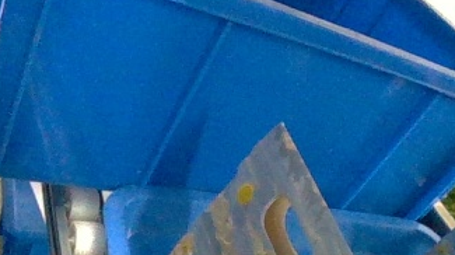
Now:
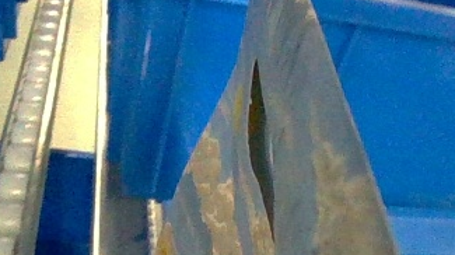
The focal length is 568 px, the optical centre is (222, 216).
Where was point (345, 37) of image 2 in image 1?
[214, 28]
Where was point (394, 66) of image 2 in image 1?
[258, 65]
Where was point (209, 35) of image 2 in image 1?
[73, 8]
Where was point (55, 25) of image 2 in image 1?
out of view
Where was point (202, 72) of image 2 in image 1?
[62, 46]
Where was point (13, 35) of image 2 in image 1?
out of view
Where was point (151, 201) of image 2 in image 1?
out of view
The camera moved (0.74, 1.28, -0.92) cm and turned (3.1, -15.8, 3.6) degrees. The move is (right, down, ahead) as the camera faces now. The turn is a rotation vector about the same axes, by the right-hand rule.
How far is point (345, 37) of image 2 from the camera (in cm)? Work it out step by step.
Same point in image 1: (214, 28)
Lens distortion: small
Corrected for the turn = (214, 28) rotated by (-3.1, 15.8, -3.6) degrees = (362, 52)
Shift in x = 362 − 345 = 17 px
Pixels from centre = 362 − 222 = 140 px
Depth = (focal length × move right − pixels from centre × move ahead) ÷ shift = (568 × 0.74 − 140 × (-0.92)) ÷ 17 = (420.32 − (-128.8)) ÷ 17 = 549.12 ÷ 17 = 32.3 cm
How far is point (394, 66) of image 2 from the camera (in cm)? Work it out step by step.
Same point in image 1: (258, 65)
Lens distortion: small
Corrected for the turn = (258, 65) rotated by (-3.1, 15.8, -3.6) degrees = (411, 83)
Shift in x = 411 − 394 = 17 px
Pixels from centre = 411 − 222 = 189 px
Depth = (focal length × move right − pixels from centre × move ahead) ÷ shift = (568 × 0.74 − 189 × (-0.92)) ÷ 17 = (420.32 − (-173.88)) ÷ 17 = 594.2 ÷ 17 = 35.0 cm
